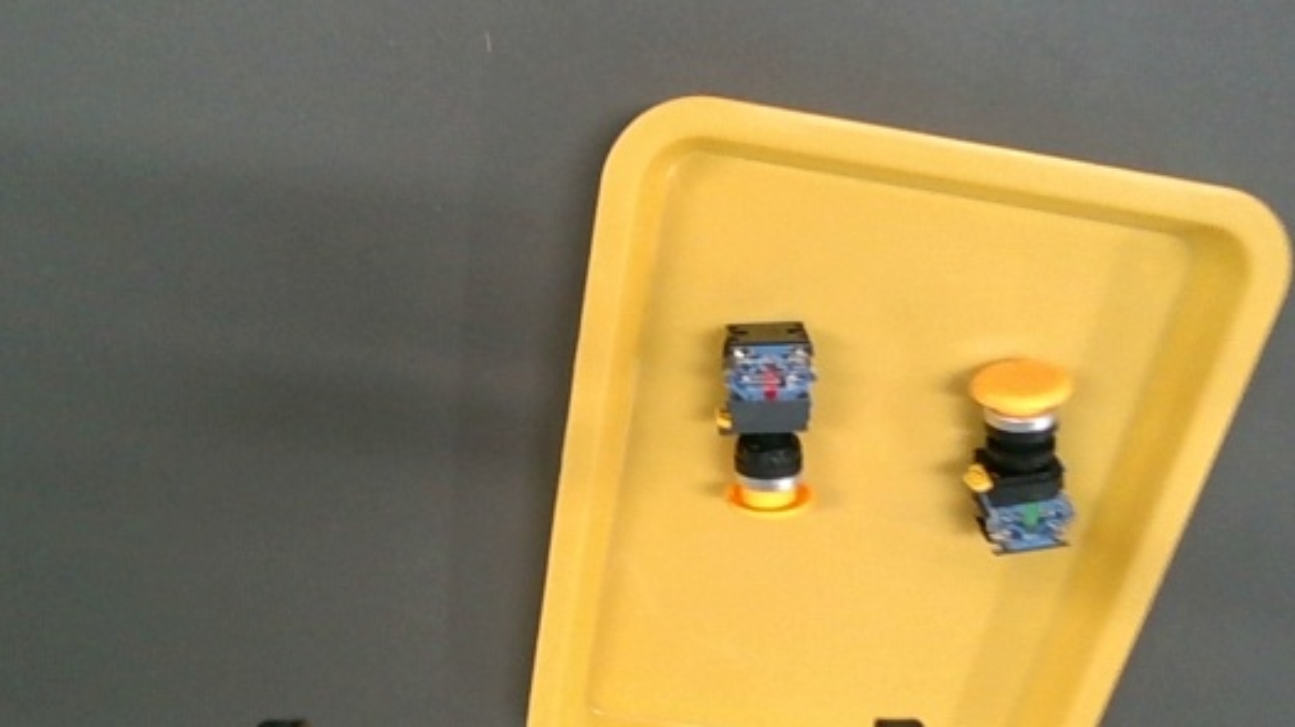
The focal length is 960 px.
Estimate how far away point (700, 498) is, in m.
0.44
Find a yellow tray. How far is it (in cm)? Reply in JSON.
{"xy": [656, 658], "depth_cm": 47.4}
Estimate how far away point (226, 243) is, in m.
0.41
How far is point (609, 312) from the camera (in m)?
0.37
